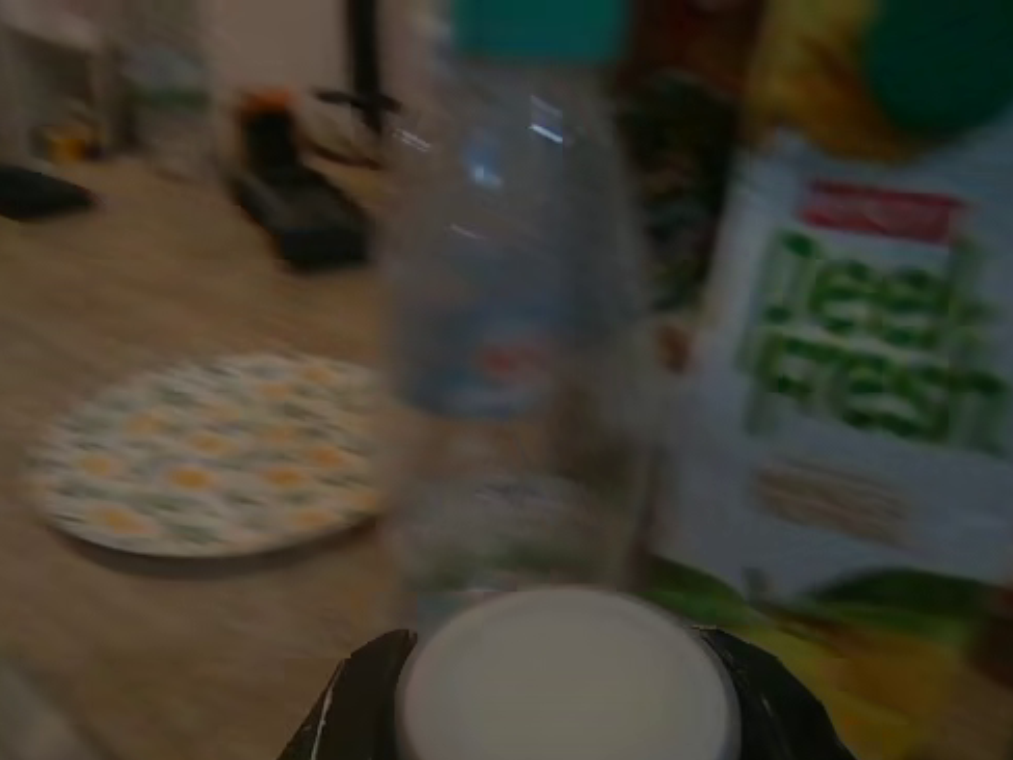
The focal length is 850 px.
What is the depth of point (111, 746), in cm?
28.6
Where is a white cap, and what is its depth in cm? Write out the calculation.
Pixel: (569, 721)
Edge pixels: (401, 755), (737, 755)
Span in pixels = 737 − 401 = 336 px
Real span ≈ 3.1 cm
Depth = focal length × real span ÷ span in pixels = 850 × 3.1 ÷ 336 = 7.8 cm
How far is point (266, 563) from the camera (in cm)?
37.1
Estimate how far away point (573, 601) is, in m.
0.093
